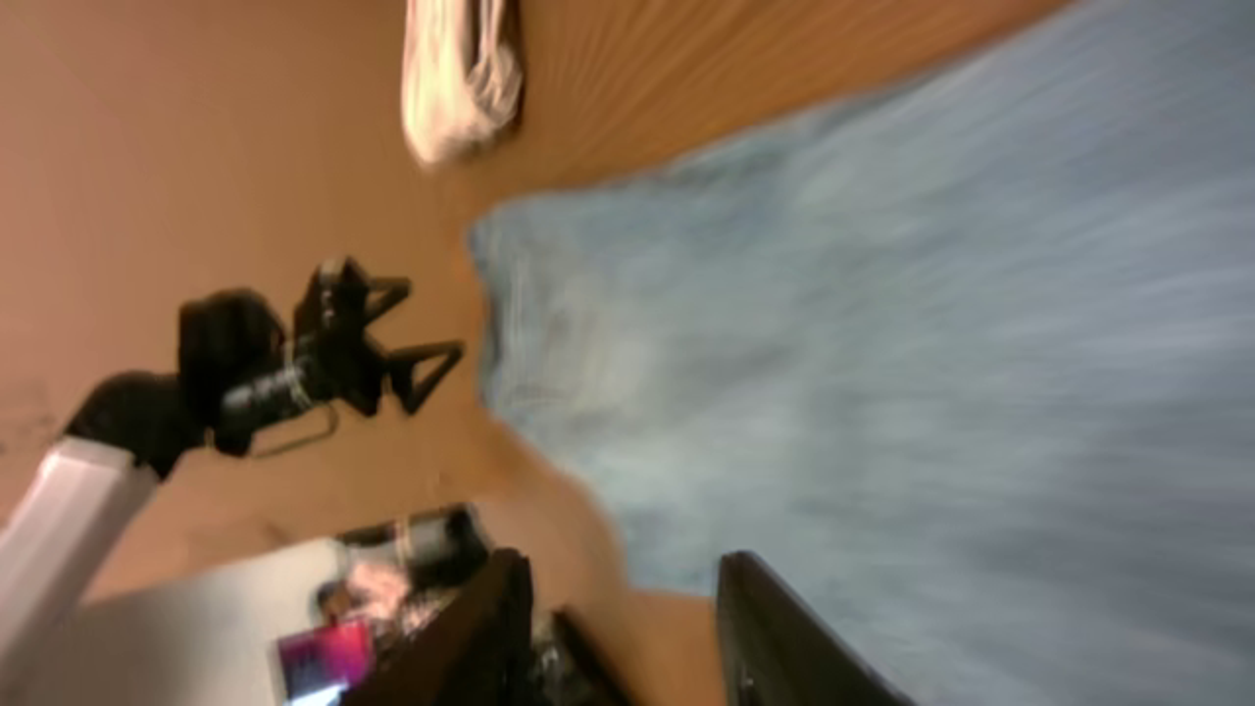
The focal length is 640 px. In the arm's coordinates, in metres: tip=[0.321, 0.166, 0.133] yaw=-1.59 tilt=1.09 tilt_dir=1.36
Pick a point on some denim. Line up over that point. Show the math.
Denim: pixel (869, 352)
Where the gripper would land: (1127, 422)
Gap right in the picture ~ -0.085 m
Gap up in the picture ~ -0.002 m
Picture right, in the arm's axes = (cos(yaw), sin(yaw)) = (cos(-1.59), sin(-1.59)) = (-0.019, -1.000)
Picture up, in the arm's axes = (-sin(yaw), cos(yaw)) = (1.000, -0.019)
Move = gap right * picture right + gap up * picture up = -0.085 * (-0.019, -1.000) + (-0.002) * (1.000, -0.019) = (0.000, 0.085) m
Goal = tip + move = (0.321, 0.166) + (0.000, 0.085) = (0.321, 0.251) m
Length of the move = sqrt(0.000**2 + 0.085**2) = 0.085 m
Lined up already (within 0.02 m)? 0.085 >= 0.02, so no
